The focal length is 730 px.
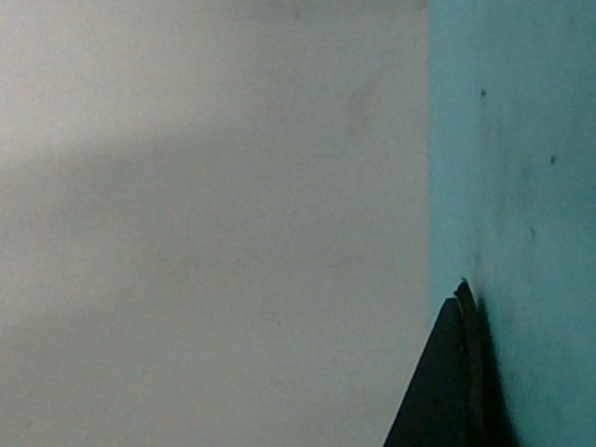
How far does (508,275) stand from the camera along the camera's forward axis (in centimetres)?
8.2

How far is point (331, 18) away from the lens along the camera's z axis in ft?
0.795

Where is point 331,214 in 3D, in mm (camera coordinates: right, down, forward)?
(12, -3, 253)

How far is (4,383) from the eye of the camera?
0.863ft

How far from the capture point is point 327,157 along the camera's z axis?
0.249 meters

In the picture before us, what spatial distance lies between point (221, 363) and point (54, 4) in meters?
0.132

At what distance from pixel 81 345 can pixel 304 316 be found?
0.242 ft

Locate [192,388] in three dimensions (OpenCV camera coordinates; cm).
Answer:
(-3.5, 5.6, 26.4)

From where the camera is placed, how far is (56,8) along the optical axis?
0.246 metres

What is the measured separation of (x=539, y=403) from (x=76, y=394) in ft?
0.721

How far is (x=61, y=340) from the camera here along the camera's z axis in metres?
0.261

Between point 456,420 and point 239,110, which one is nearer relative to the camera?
point 456,420

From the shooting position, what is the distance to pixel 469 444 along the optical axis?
0.074m

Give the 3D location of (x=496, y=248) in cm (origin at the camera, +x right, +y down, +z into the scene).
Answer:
(2.5, 0.3, 8.9)

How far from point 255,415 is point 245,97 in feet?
0.363

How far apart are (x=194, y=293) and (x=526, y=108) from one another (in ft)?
0.647

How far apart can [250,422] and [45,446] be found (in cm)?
6.7

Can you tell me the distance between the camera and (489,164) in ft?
0.305

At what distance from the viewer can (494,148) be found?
89mm

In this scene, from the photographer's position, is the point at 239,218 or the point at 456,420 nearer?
the point at 456,420
